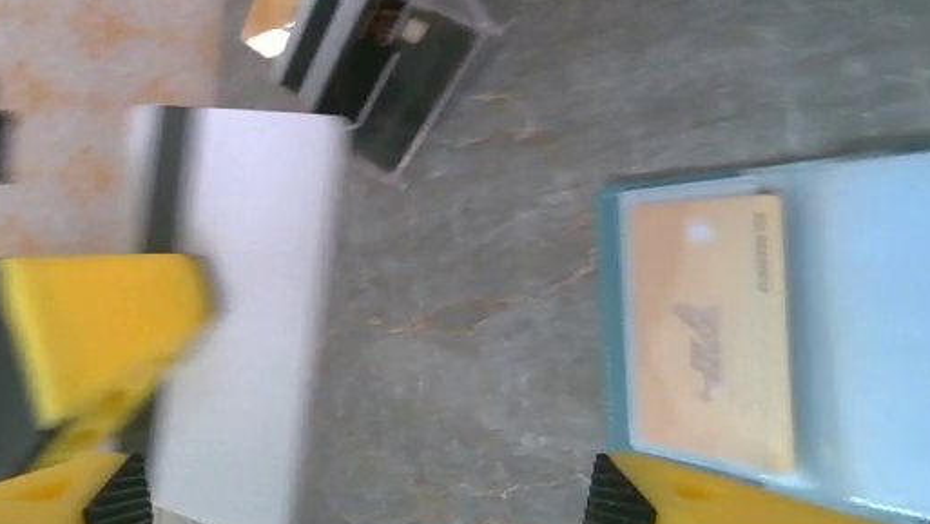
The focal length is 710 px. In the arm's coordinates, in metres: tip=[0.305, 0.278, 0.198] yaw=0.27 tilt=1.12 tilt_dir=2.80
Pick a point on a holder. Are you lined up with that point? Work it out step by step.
Holder: at (867, 334)
Spot straight below the gripper: right of the picture
Gap right in the picture ~ -0.015 m
Gap up in the picture ~ 0.013 m
Picture right, in the arm's axes = (cos(yaw), sin(yaw)) = (cos(0.27), sin(0.27)) = (0.964, 0.267)
Picture up, in the arm's axes = (-sin(yaw), cos(yaw)) = (-0.267, 0.964)
Move = gap right * picture right + gap up * picture up = -0.015 * (0.964, 0.267) + 0.013 * (-0.267, 0.964) = (-0.018, 0.009) m
Goal = tip + move = (0.305, 0.278) + (-0.018, 0.009) = (0.287, 0.287) m
Distance to move = sqrt((-0.018)**2 + 0.009**2) = 0.02012 m
Lined up (within 0.02 m)? 0.02012 >= 0.02, so no
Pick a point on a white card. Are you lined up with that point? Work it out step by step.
White card: at (242, 334)
Spot straight below the gripper: right of the picture
Gap right in the picture ~ -0.056 m
Gap up in the picture ~ 0.016 m
Picture right, in the arm's axes = (cos(yaw), sin(yaw)) = (cos(0.27), sin(0.27)) = (0.964, 0.267)
Picture up, in the arm's axes = (-sin(yaw), cos(yaw)) = (-0.267, 0.964)
Move = gap right * picture right + gap up * picture up = -0.056 * (0.964, 0.267) + 0.016 * (-0.267, 0.964) = (-0.058, 0.000) m
Goal = tip + move = (0.305, 0.278) + (-0.058, 0.000) = (0.247, 0.278) m
Distance to move = sqrt((-0.058)**2 + 0.000**2) = 0.058 m
Lined up (within 0.02 m)? 0.058 >= 0.02, so no
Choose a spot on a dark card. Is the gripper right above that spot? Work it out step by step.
Dark card: at (359, 35)
Spot straight below the gripper: right of the picture
Gap right in the picture ~ -0.214 m
Gap up in the picture ~ 0.150 m
Picture right, in the arm's axes = (cos(yaw), sin(yaw)) = (cos(0.27), sin(0.27)) = (0.964, 0.267)
Picture up, in the arm's axes = (-sin(yaw), cos(yaw)) = (-0.267, 0.964)
Move = gap right * picture right + gap up * picture up = -0.214 * (0.964, 0.267) + 0.150 * (-0.267, 0.964) = (-0.246, 0.087) m
Goal = tip + move = (0.305, 0.278) + (-0.246, 0.087) = (0.059, 0.365) m
Distance to move = sqrt((-0.246)**2 + 0.087**2) = 0.261 m
Lined up (within 0.02 m)? 0.261 >= 0.02, so no
